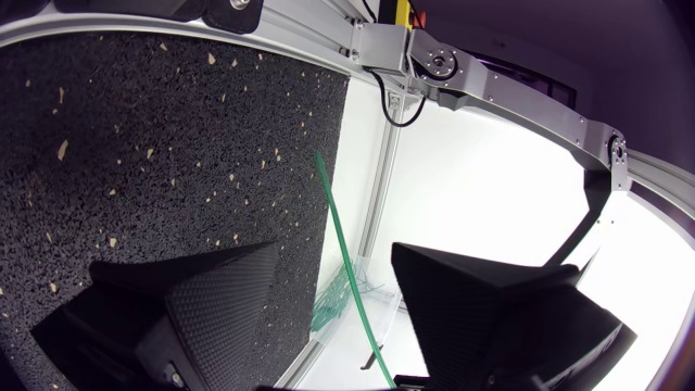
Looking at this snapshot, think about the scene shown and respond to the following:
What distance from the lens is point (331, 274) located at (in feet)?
1.90

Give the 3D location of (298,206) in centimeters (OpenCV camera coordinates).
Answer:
(-4.8, 2.9, 30.0)

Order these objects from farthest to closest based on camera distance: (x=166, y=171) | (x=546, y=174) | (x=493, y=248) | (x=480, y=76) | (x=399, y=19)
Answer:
(x=493, y=248)
(x=546, y=174)
(x=399, y=19)
(x=480, y=76)
(x=166, y=171)

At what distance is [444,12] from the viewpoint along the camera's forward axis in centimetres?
197.4

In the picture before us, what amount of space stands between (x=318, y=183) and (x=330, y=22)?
0.21 meters

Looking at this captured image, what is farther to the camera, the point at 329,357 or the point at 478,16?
the point at 478,16

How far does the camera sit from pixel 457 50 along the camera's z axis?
0.22 metres

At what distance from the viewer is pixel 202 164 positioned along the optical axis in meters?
0.15

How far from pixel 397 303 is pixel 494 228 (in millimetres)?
407

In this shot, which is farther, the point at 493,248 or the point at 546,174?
the point at 493,248

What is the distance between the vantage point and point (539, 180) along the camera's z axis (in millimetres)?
547

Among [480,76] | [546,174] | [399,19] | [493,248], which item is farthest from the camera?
[493,248]

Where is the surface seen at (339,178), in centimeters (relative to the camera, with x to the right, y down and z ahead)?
(0.4, -0.8, 43.7)

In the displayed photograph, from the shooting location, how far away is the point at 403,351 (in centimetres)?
64.3

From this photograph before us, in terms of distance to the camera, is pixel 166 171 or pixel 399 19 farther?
pixel 399 19

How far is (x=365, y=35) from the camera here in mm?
254

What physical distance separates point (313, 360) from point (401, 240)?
469 mm

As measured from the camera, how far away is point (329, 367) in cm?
56.9

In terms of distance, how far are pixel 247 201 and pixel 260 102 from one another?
0.09 metres

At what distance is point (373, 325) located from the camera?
42.7 centimetres

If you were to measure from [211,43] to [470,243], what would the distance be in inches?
31.75

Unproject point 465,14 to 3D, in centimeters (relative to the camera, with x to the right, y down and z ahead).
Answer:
(131.5, -173.4, 184.4)

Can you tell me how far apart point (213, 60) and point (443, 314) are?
17.9cm
